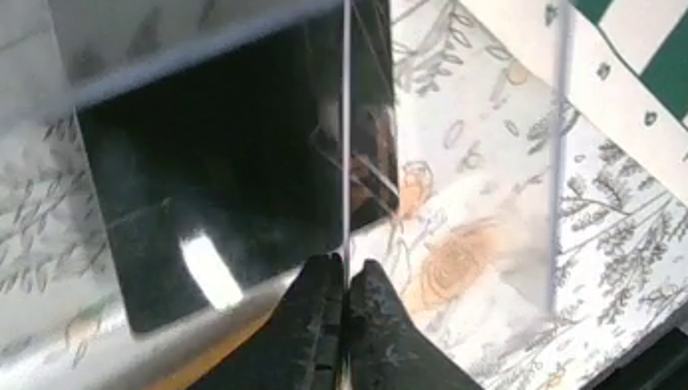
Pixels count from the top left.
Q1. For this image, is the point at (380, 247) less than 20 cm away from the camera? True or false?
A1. False.

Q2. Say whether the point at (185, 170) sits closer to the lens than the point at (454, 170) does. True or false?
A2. True.

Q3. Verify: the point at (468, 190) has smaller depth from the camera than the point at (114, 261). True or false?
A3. False.

